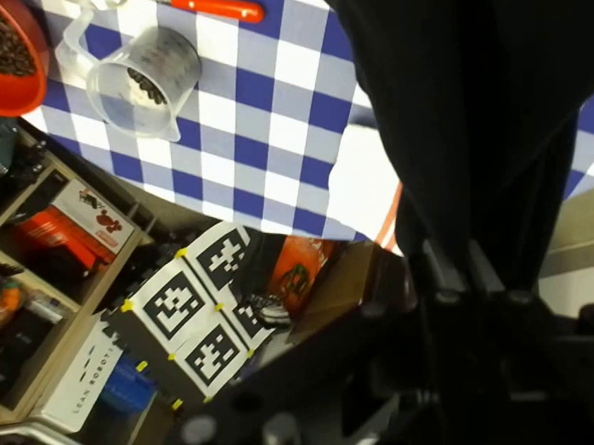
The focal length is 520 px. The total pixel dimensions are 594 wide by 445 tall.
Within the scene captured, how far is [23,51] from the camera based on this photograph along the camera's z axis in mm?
582

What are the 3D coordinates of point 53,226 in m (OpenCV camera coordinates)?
(-0.765, 0.012, 1.734)

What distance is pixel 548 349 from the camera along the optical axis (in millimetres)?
97

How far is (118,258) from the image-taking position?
71.93 inches

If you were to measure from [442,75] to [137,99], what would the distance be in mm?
513

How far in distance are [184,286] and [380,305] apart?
1673 mm

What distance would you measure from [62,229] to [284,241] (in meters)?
0.73

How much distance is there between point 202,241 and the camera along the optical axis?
1773 millimetres

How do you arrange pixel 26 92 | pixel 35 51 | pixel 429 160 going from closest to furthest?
pixel 429 160 < pixel 35 51 < pixel 26 92

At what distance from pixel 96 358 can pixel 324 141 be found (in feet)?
4.12

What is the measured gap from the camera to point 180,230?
2.02 m

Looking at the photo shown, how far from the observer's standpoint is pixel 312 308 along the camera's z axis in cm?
162.7

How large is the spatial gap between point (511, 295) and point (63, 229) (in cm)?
181.3

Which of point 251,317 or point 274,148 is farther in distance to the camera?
point 251,317

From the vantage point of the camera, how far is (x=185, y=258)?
5.693 ft

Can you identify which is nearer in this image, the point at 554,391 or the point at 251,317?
the point at 554,391

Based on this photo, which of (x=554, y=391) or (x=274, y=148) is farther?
(x=274, y=148)

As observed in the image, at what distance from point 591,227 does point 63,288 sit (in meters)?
1.69

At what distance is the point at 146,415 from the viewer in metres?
1.72

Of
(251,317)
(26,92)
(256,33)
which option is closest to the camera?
(256,33)

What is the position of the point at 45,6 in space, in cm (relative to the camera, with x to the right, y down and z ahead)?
(-25.1, -21.8, 54.9)

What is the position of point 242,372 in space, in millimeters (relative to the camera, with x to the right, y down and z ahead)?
(-193, 549, 1925)

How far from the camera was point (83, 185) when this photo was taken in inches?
71.83
